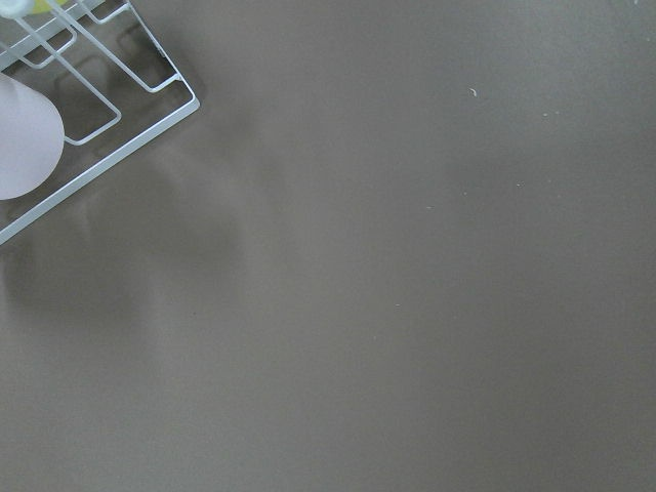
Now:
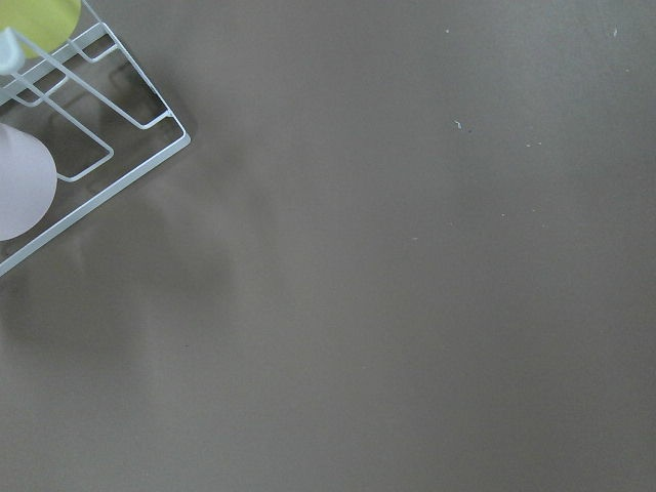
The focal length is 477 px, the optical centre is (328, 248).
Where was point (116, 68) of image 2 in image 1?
[124, 30]
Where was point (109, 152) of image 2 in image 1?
[116, 115]
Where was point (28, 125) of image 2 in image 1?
[34, 85]
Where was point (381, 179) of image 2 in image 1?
[395, 147]
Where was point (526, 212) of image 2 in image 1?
[542, 183]
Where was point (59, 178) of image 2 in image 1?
[66, 141]
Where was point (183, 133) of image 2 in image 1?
[193, 98]
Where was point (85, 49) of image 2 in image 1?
[94, 10]
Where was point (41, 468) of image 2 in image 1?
[46, 435]
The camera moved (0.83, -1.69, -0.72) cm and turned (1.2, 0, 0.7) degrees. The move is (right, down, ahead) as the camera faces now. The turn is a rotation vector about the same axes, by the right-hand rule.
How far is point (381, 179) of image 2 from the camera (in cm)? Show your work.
Match in image 1: (395, 147)
Lens distortion: small
Without the rotation = (395, 147) rotated by (-1.2, 0, -0.7) degrees = (394, 157)
Parallax in y = 157 - 179 = -22 px
Pixels from centre = 157 - 248 = -91 px
Depth = (focal length · move down - pixels from centre · move ahead) / parallax = (477 · (-1.69) - (-91) · (-0.72)) / (-22) = (-806.13 - 65.52) / (-22) = -871.65 / (-22) = 39.6 cm
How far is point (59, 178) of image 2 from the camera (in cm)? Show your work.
Match in image 1: (66, 141)
Lens distortion: small
Without the rotation = (66, 141) rotated by (-1.2, 0, -0.7) degrees = (66, 155)
Parallax in y = 155 - 178 = -23 px
Pixels from centre = 155 - 248 = -93 px
Depth = (focal length · move down - pixels from centre · move ahead) / parallax = (477 · (-1.69) - (-93) · (-0.72)) / (-23) = (-806.13 - 66.96) / (-23) = -873.09 / (-23) = 38.0 cm
